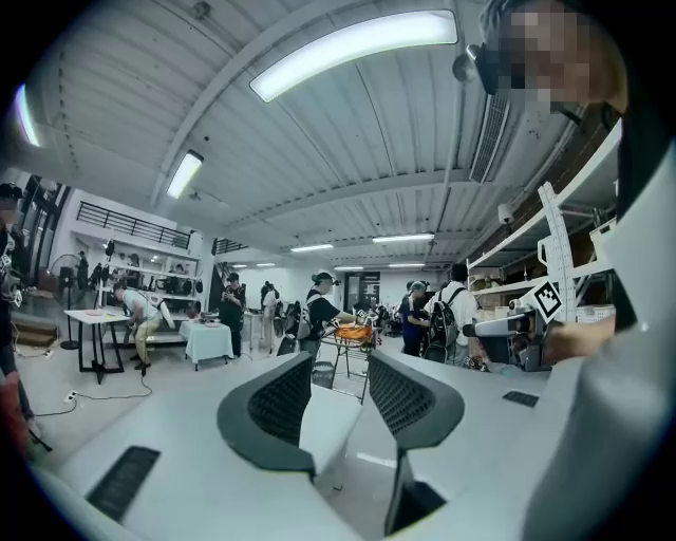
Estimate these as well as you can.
Which is the more faraway one, the surface at x=224, y=350 or the surface at x=331, y=266?
Answer: surface at x=331, y=266
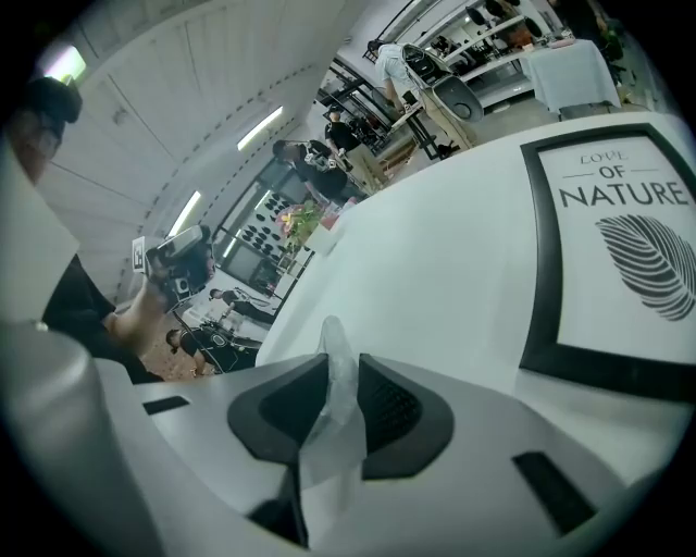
Which is the more faraway one, the surface at x=228, y=139 or the surface at x=313, y=223?
Answer: surface at x=228, y=139
